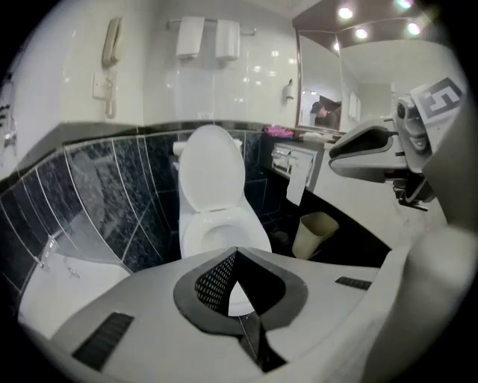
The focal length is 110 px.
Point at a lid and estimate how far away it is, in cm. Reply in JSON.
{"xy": [211, 164], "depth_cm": 58.7}
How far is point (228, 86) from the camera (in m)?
0.594
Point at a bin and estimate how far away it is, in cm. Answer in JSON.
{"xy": [317, 227], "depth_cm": 78.2}
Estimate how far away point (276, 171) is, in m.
0.712
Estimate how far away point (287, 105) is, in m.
0.767
